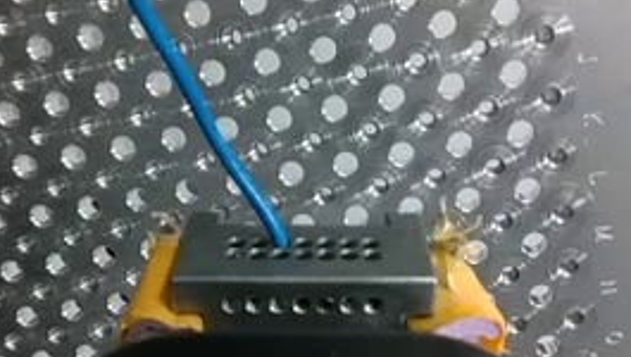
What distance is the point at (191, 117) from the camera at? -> 257 mm
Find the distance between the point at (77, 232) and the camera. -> 275 mm
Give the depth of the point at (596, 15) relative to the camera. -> 231 mm
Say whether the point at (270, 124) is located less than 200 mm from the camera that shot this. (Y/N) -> N
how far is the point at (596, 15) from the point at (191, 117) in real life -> 139 mm
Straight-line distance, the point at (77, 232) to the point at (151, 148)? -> 47 mm
